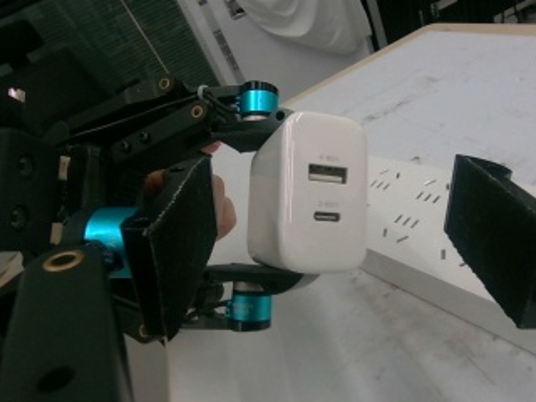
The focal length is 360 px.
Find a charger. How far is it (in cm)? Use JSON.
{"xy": [307, 238], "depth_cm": 10.5}
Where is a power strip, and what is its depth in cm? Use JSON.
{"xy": [414, 260], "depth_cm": 21.0}
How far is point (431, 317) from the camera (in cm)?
21.2
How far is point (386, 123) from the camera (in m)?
0.417
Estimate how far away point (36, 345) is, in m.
0.050
